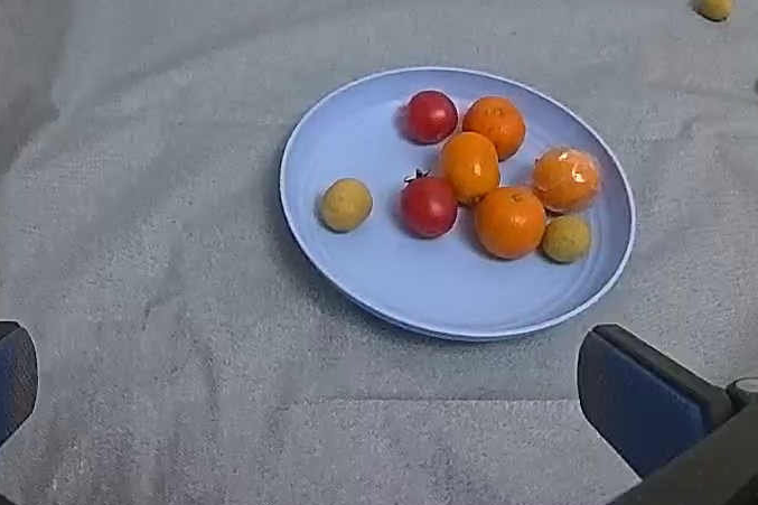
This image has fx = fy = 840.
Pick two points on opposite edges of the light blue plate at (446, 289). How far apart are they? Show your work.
Real span ~ 19.4 cm
Edge pixels: (282, 204), (633, 204)
Span in the image = 633 - 282 = 351 px
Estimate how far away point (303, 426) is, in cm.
36.2
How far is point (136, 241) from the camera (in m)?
0.434
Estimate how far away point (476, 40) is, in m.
0.567
